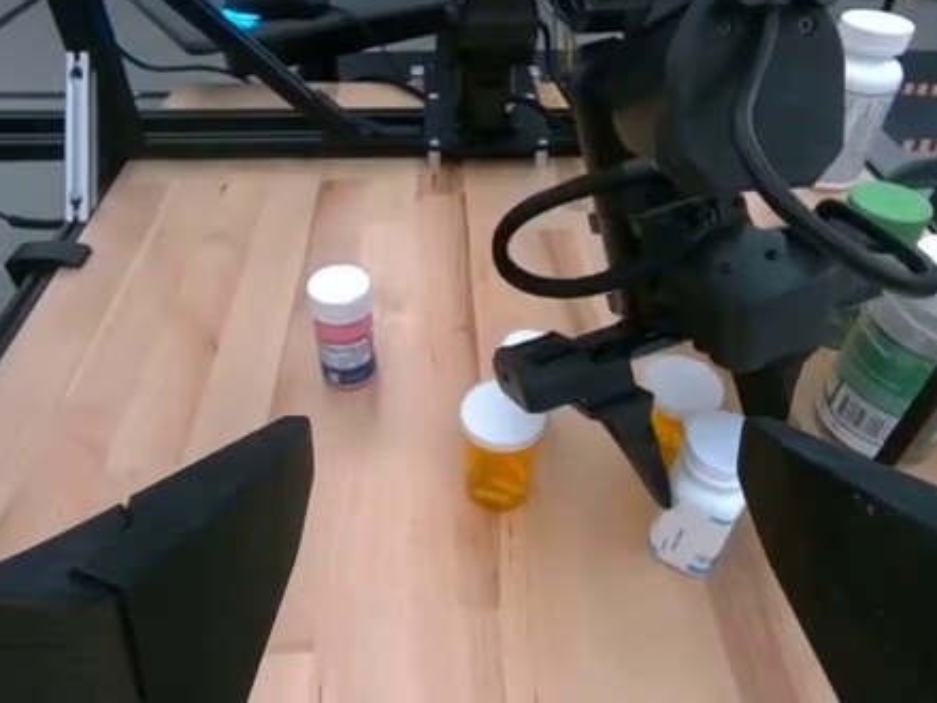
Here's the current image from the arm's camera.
Operator: Distance, please: fingertips to the white bottle at [701, 495]. Tell me briefly.
Robot: Distance is 0.256 meters.
